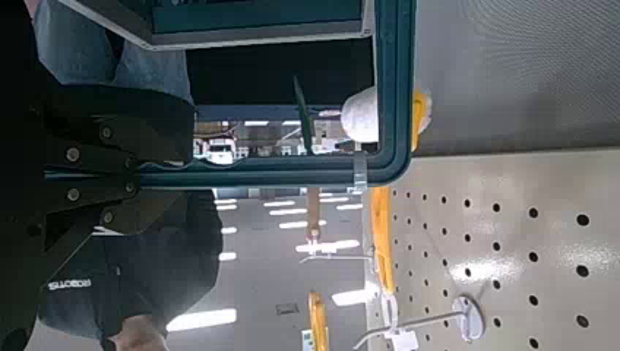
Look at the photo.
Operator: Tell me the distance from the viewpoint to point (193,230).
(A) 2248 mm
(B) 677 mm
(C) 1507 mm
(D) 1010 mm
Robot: (D)
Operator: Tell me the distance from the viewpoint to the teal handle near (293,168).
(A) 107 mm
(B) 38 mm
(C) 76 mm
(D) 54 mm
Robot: (A)
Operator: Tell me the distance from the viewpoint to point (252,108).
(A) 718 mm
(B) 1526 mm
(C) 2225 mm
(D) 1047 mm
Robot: (B)
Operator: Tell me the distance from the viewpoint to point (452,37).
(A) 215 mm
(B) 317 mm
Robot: (B)
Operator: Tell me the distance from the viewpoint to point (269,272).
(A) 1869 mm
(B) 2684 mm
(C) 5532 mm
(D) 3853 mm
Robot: (D)
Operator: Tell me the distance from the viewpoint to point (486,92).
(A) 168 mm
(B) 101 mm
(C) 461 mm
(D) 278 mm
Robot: (D)
